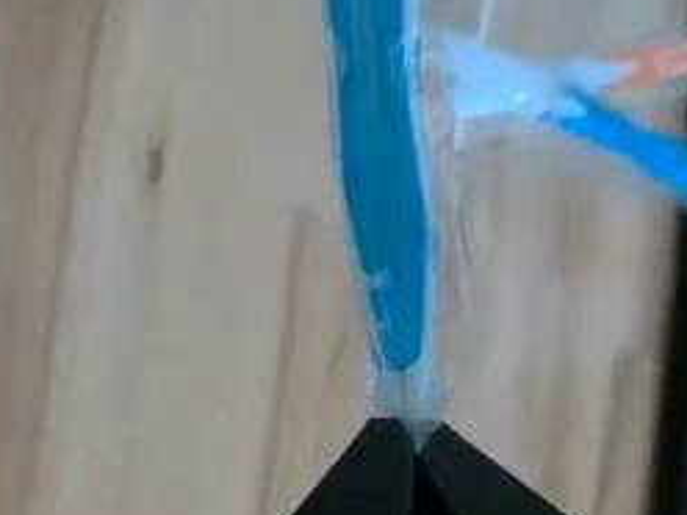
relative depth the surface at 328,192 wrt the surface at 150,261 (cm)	4.6
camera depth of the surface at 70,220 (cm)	24.1
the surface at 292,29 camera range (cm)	29.3
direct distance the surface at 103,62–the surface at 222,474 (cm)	12.7
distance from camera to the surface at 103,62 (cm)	24.8
